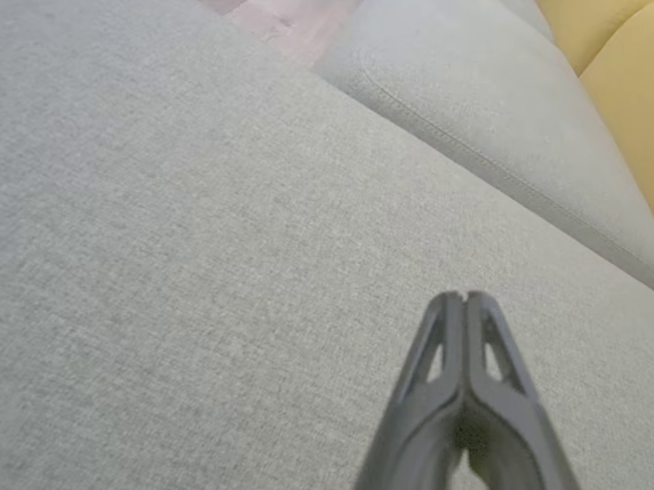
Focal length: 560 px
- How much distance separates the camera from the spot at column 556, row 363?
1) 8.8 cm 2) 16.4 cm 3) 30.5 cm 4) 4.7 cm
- 3) 30.5 cm
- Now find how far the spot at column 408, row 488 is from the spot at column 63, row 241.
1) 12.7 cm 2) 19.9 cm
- 2) 19.9 cm
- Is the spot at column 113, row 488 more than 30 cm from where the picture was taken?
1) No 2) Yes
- 1) No
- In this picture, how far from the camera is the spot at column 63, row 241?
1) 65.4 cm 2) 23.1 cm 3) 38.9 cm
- 2) 23.1 cm
